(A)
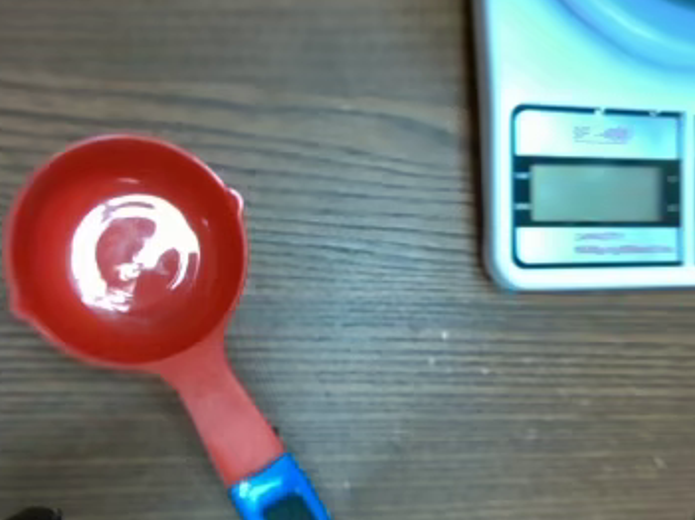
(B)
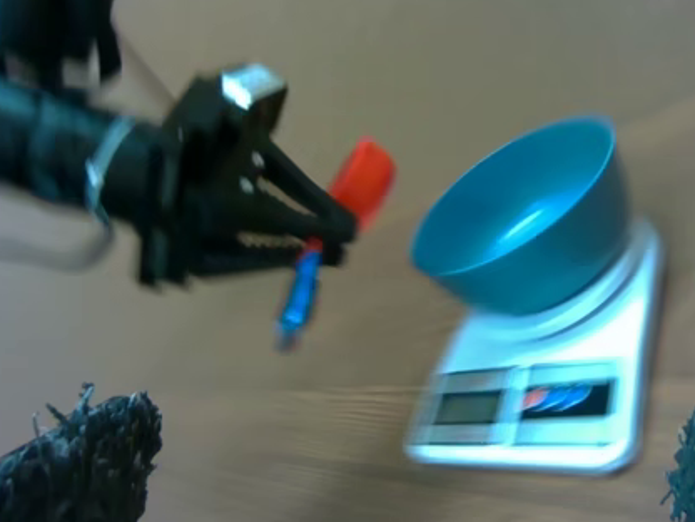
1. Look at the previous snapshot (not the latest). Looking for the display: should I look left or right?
right
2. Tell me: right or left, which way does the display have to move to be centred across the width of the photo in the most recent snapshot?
left
